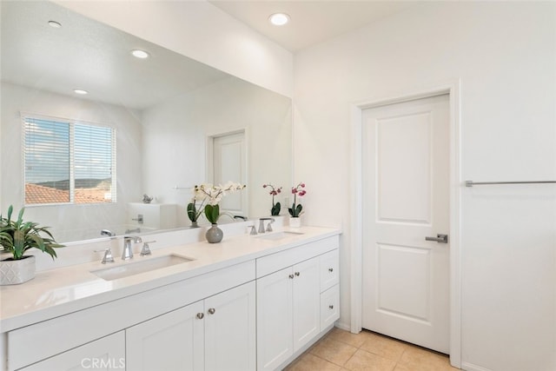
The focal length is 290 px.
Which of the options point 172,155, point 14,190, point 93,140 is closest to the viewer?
point 14,190

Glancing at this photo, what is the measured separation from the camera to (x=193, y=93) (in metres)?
2.09

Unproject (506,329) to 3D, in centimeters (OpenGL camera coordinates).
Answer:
(149, -94, -187)

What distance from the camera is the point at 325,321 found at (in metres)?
2.36

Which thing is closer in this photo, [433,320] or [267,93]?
[433,320]

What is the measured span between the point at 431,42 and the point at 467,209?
1.27 m

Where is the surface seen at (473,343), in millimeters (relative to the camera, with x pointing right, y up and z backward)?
(1354, -1093, -1980)

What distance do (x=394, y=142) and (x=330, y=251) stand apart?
1.07 meters

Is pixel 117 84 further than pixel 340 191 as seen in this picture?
No

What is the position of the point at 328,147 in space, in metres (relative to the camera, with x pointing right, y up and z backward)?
(0.48, 0.36, -2.69)

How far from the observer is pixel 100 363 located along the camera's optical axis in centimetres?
109

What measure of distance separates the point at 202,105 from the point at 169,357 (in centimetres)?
164

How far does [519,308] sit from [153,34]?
2906 millimetres

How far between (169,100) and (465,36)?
83.4 inches

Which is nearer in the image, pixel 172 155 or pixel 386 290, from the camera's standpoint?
pixel 172 155

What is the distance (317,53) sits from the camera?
277 centimetres

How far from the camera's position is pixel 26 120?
134cm

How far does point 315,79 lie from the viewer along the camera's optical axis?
2781 mm

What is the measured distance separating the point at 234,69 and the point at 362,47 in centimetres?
113

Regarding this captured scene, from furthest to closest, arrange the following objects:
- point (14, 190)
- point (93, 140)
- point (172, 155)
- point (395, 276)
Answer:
point (395, 276), point (172, 155), point (93, 140), point (14, 190)

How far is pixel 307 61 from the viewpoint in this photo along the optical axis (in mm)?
2842

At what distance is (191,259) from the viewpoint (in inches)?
63.4

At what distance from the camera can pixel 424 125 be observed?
227 cm
